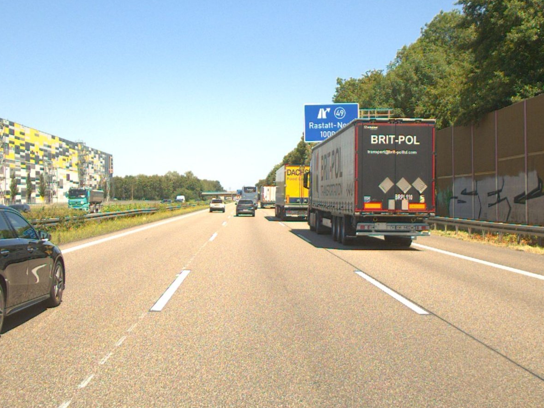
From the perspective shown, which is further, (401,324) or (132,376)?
(401,324)

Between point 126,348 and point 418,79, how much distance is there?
60.4 m

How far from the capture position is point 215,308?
10689 mm

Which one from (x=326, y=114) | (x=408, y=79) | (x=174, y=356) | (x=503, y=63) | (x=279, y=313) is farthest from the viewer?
(x=408, y=79)

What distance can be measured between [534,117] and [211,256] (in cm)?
1971

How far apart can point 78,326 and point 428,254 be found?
14.3 metres

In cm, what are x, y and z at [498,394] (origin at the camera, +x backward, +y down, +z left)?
(-605, 146, -183)

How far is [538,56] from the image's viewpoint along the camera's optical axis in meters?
42.4

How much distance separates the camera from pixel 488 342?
827 cm

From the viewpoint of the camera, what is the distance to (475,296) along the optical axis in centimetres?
1229

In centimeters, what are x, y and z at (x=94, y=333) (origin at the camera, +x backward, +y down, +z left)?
(-867, 144, 207)

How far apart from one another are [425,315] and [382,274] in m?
5.58

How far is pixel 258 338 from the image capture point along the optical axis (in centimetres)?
844

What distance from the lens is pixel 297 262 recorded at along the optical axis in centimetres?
1870

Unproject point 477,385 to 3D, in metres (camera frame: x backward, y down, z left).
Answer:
(-6.35, 1.46, -1.74)

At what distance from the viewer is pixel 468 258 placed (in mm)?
20407

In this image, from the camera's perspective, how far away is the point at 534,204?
33.9m

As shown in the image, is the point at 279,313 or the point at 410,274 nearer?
the point at 279,313

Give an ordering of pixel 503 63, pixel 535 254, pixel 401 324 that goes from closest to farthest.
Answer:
1. pixel 401 324
2. pixel 535 254
3. pixel 503 63

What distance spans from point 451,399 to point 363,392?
0.69m

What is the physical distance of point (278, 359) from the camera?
723cm

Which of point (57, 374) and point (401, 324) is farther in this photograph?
point (401, 324)

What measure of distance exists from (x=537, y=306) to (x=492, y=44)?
33.2 metres
